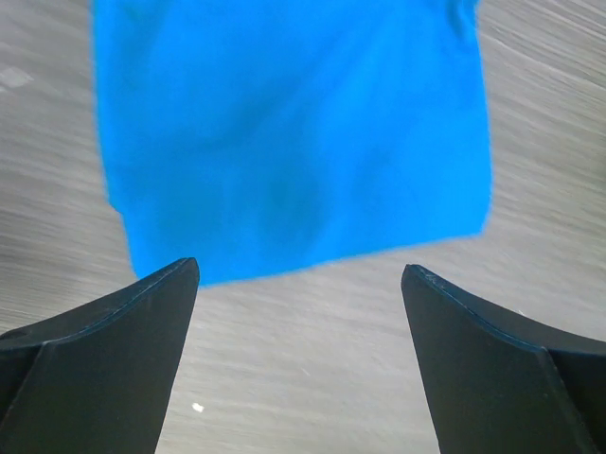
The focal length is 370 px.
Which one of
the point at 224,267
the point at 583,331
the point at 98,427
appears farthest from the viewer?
the point at 583,331

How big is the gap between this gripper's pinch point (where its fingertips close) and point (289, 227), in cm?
7.3

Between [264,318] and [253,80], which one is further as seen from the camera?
[264,318]

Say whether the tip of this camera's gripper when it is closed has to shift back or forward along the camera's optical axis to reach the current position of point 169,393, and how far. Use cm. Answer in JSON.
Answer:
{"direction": "back", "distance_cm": 2.8}

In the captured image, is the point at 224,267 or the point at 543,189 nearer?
the point at 224,267

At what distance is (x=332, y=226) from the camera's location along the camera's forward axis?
0.225 metres

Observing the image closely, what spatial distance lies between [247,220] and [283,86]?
0.081 meters

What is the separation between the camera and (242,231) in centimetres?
21.3

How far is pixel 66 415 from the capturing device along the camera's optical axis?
2.76 inches

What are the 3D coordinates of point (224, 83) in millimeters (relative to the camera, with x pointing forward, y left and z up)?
(208, 45, 80)

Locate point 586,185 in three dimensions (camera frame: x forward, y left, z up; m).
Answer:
(0.294, -0.226, 0.033)

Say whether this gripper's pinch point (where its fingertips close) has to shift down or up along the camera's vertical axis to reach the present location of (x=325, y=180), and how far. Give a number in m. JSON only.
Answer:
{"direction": "up", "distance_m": 0.045}

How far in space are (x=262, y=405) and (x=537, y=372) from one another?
0.249 metres

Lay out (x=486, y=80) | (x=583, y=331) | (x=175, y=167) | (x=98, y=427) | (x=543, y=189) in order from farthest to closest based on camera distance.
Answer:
(x=583, y=331)
(x=543, y=189)
(x=486, y=80)
(x=175, y=167)
(x=98, y=427)

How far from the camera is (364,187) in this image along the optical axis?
224 mm

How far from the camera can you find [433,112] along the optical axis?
0.236 m

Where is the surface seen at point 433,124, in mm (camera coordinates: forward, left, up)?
(235, -82, 65)

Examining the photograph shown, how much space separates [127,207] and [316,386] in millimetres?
188

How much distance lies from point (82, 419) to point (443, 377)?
0.091 meters

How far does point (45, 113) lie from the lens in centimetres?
21.5

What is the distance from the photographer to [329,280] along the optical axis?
26.8 centimetres

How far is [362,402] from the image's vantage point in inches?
11.49

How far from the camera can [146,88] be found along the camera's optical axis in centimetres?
20.0

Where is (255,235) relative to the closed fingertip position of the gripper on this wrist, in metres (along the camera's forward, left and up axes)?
(0.067, 0.026, 0.013)

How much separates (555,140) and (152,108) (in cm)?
28.6

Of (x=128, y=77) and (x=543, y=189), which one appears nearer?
(x=128, y=77)

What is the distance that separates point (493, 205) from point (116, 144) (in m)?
0.260
